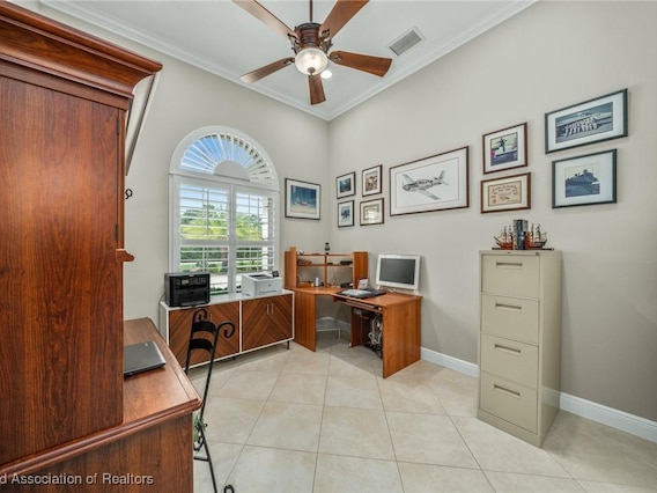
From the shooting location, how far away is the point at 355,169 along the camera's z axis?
153 inches

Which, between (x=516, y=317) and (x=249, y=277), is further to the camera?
(x=249, y=277)

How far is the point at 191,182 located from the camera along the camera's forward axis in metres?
2.91

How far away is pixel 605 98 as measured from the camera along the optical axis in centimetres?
204

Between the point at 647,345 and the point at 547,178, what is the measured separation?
1.32 meters

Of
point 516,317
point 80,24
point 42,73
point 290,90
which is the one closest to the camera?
point 42,73

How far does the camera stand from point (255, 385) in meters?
2.43

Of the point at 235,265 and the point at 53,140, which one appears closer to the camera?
the point at 53,140

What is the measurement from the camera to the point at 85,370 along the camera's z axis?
0.66 m

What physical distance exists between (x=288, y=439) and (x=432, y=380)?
1525mm

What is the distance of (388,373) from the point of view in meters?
2.67

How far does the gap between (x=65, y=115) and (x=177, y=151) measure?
8.18ft

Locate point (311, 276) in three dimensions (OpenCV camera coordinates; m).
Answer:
(-0.28, 0.45, 4.03)

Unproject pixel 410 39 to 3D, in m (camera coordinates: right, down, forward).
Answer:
(0.83, -2.14, 2.83)

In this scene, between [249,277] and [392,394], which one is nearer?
[392,394]

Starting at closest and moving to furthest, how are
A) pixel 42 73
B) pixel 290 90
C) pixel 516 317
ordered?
pixel 42 73 < pixel 516 317 < pixel 290 90

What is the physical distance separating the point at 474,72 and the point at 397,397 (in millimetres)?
3158

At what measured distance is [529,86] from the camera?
2400 millimetres

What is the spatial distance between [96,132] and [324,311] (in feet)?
12.3

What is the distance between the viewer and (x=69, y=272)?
2.11ft

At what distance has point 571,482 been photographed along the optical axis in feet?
5.11

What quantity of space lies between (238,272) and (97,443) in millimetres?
2729

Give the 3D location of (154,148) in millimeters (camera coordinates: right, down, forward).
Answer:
(-1829, -1017, 2678)
